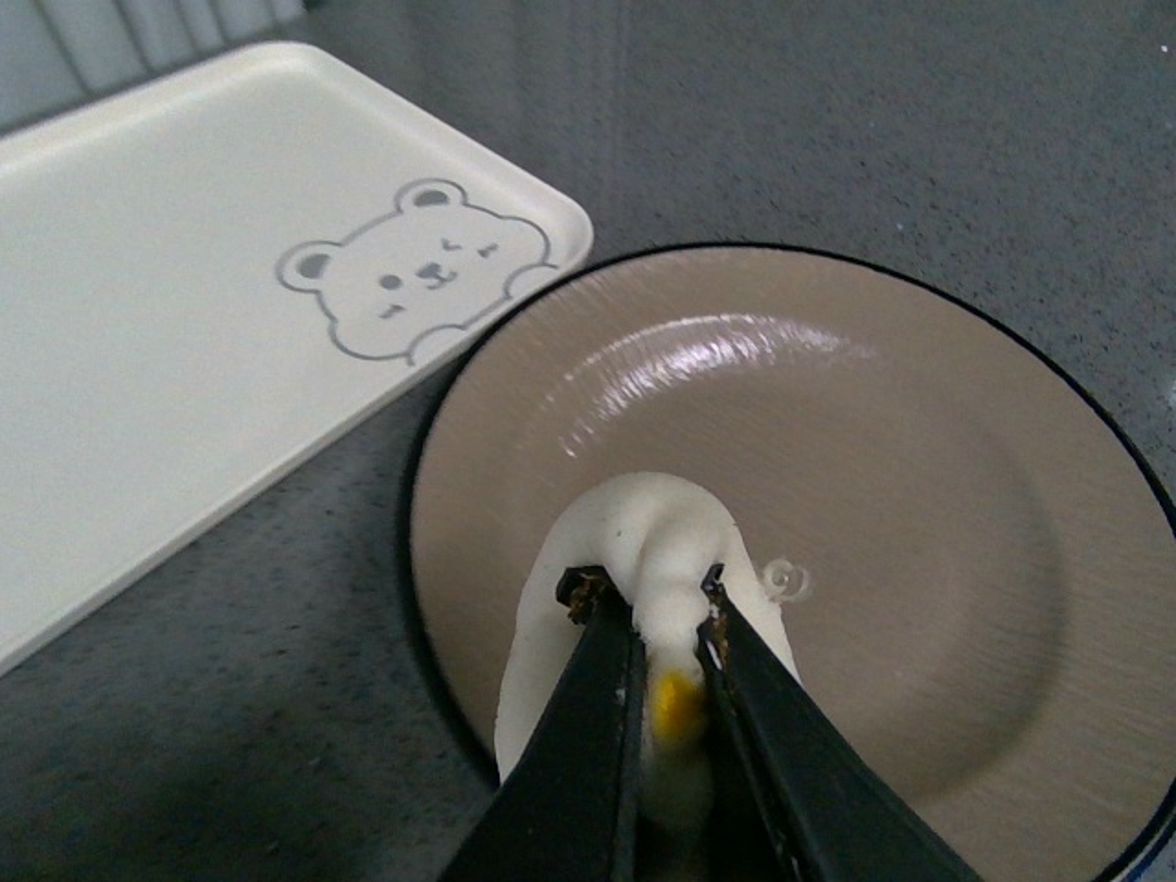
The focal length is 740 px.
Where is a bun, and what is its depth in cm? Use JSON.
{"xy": [634, 554], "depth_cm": 9.0}
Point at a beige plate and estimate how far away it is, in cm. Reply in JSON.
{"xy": [882, 478], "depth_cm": 24.8}
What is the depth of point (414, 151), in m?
0.391
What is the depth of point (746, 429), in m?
0.259
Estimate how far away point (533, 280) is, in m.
0.326
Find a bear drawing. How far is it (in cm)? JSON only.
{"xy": [414, 267], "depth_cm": 33.4}
